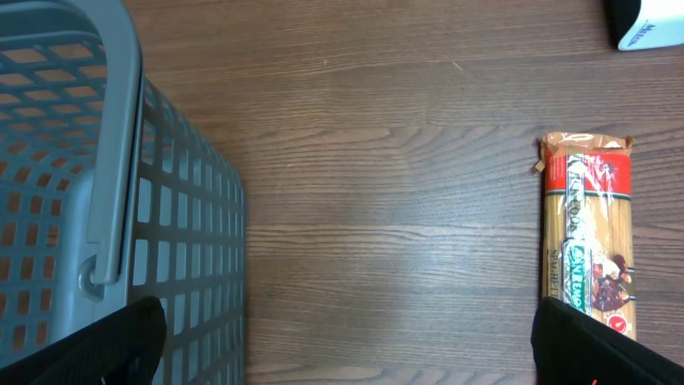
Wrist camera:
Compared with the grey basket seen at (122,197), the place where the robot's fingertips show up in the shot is lower.
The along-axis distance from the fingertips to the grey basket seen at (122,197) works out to 7 cm.
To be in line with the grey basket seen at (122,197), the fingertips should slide 10 cm left.
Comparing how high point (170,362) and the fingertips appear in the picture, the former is lower.
